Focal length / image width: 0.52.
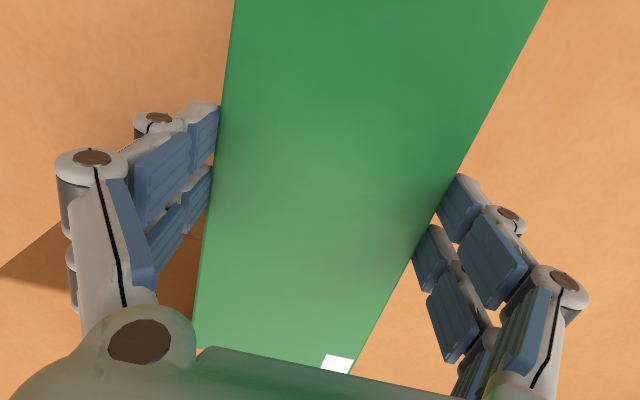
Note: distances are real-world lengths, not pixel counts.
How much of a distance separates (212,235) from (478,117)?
12.6 cm

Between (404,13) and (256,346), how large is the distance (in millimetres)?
185

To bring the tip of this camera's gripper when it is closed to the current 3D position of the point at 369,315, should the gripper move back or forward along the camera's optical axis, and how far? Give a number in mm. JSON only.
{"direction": "forward", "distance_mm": 37}

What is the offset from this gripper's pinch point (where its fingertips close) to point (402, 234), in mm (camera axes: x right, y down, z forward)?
(36, 17, 10)

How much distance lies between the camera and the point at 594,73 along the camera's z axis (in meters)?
0.255

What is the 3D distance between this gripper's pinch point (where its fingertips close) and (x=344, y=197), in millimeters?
9

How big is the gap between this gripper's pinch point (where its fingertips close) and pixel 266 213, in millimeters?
28

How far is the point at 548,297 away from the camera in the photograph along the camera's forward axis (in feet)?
0.289

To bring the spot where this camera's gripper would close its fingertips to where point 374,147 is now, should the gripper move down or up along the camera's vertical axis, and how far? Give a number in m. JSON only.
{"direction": "up", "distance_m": 0.020}

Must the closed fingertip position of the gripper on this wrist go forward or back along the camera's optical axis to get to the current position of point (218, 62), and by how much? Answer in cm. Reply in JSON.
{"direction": "forward", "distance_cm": 11.5}

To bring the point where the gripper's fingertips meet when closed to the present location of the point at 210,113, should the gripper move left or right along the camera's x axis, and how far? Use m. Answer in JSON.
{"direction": "left", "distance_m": 0.044}

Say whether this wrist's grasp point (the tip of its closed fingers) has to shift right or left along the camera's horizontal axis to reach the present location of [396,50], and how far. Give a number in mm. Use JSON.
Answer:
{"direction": "right", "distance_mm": 25}

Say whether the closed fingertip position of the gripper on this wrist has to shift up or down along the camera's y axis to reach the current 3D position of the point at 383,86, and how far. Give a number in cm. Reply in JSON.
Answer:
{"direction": "up", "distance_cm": 4.1}

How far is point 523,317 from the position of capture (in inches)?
3.21

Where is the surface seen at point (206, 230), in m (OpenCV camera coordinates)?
(-0.054, 0.014, 0.163)

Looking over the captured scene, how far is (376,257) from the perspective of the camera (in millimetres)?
166

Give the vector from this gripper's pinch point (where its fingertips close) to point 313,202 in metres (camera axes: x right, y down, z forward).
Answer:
(-0.005, 0.002, 0.004)

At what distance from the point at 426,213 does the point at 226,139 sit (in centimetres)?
9.2

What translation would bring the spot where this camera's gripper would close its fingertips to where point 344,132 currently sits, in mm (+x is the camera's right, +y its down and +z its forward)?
(8, -26, -13)

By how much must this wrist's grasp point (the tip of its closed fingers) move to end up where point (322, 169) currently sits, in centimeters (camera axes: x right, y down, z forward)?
(-0.1, -1.2, -0.5)
